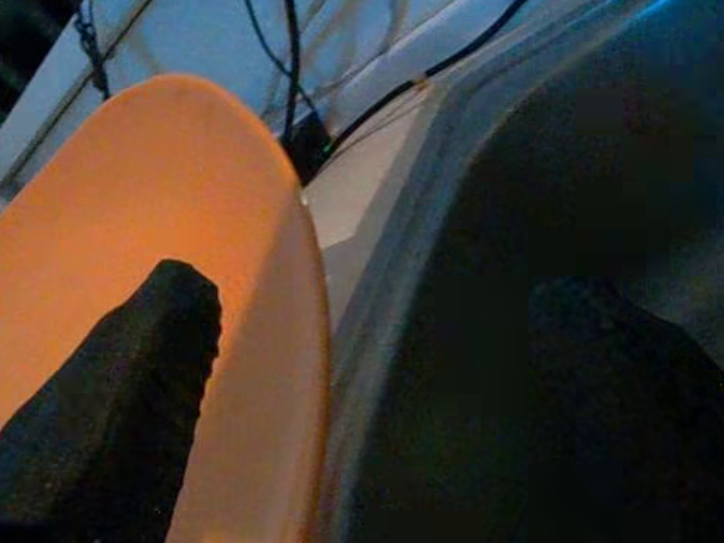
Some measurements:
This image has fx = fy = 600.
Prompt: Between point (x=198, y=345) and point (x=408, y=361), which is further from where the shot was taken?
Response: point (x=408, y=361)

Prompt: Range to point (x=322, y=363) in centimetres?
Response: 9.9

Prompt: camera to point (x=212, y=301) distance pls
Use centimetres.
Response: 9.2

